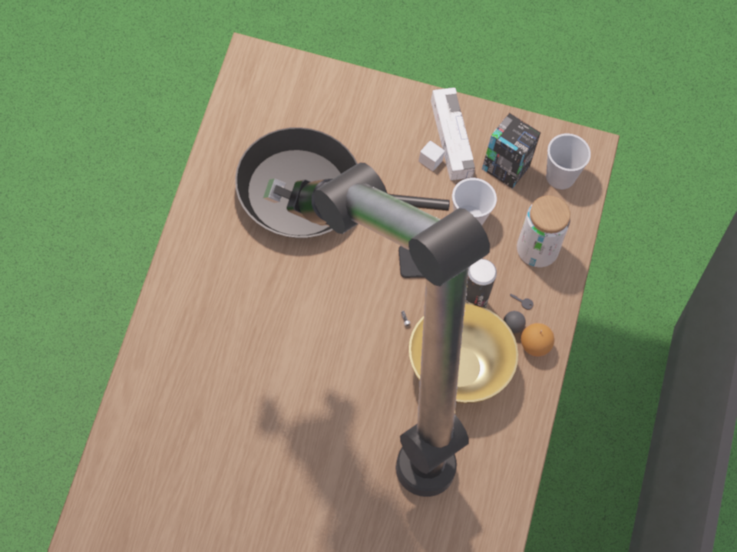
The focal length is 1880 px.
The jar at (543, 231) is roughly 0.08 meters across.
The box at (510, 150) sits 3.52 meters from the camera.
